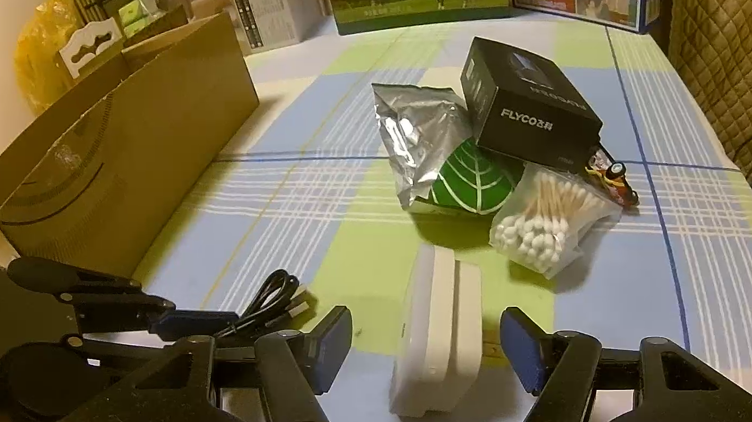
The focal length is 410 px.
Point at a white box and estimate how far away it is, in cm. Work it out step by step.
Location: (438, 331)
Edges: (403, 329), (481, 343)
Span in pixels = sqrt((481 - 403)**2 + (343 - 329)**2) = 79 px
True span ~ 2.6 cm
Depth = focal length * true span / span in pixels = 410 * 2.6 / 79 = 13.5 cm
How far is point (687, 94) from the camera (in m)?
0.351
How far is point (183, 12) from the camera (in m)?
1.190
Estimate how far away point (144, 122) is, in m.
0.286
